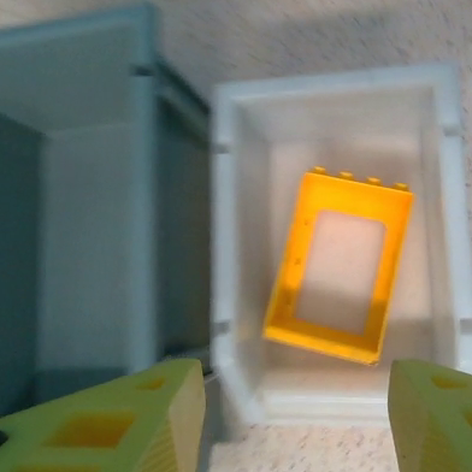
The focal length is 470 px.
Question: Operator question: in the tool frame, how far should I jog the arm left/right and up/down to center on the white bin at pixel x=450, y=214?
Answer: right: 0.072 meters / down: 0.026 meters

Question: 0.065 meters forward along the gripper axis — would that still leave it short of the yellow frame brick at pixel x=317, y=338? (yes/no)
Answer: yes

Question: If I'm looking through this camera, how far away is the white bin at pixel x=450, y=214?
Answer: 0.214 meters

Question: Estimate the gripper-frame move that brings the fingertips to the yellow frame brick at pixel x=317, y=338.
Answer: right: 0.014 meters / down: 0.108 meters / forward: 0.133 meters

